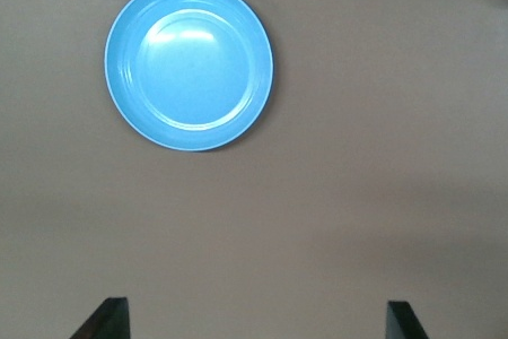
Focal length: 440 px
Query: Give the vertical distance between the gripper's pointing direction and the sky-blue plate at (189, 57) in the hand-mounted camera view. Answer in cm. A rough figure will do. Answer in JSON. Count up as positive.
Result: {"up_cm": 13}
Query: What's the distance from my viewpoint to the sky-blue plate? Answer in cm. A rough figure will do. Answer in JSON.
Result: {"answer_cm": 53}
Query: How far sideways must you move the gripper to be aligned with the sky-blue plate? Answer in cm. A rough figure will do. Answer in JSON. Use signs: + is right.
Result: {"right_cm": -11}
